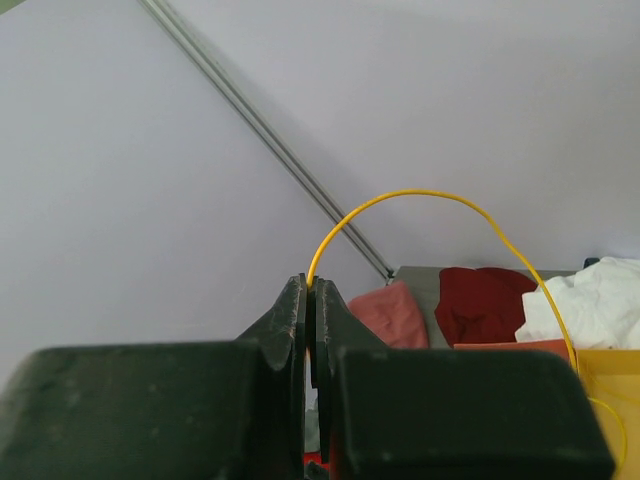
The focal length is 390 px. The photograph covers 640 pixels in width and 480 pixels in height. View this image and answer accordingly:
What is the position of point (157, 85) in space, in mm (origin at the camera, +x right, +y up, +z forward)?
(-322, 302, 763)

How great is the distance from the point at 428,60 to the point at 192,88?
491 millimetres

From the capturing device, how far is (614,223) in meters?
0.59

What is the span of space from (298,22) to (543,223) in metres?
0.53

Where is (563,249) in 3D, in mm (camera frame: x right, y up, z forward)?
(428, -18, 686)

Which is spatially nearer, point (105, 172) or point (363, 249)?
point (105, 172)

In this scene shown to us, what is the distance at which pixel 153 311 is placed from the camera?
2.468 feet

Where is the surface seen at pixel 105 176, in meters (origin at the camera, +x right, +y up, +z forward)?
(-0.394, 0.115, 0.709)

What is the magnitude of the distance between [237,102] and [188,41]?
146 millimetres

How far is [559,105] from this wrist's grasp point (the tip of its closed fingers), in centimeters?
50.3

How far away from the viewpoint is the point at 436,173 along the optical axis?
713 mm

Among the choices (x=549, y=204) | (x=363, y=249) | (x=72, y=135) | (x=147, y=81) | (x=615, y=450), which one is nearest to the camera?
(x=615, y=450)

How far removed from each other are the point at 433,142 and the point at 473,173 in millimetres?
86

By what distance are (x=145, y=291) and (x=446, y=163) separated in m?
0.60

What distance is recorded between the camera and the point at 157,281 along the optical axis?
75.7 centimetres

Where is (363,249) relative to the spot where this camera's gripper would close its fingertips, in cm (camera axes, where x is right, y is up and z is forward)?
(11.4, -0.9, 89.5)

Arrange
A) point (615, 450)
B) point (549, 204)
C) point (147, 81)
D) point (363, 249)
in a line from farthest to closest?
1. point (363, 249)
2. point (147, 81)
3. point (549, 204)
4. point (615, 450)

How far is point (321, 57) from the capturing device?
2.130 ft

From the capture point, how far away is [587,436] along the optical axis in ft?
0.10

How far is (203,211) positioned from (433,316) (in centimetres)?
54.1

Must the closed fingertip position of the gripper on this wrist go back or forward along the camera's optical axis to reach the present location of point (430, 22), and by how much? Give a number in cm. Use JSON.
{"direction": "forward", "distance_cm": 35.9}

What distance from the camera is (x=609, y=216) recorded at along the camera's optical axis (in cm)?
58.3

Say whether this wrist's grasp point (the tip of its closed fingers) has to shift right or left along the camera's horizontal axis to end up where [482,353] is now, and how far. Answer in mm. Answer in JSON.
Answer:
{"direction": "right", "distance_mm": 17}

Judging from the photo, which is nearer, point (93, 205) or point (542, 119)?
point (542, 119)

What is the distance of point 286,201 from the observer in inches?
36.45

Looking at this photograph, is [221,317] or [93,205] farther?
[221,317]

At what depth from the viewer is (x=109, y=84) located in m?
0.71
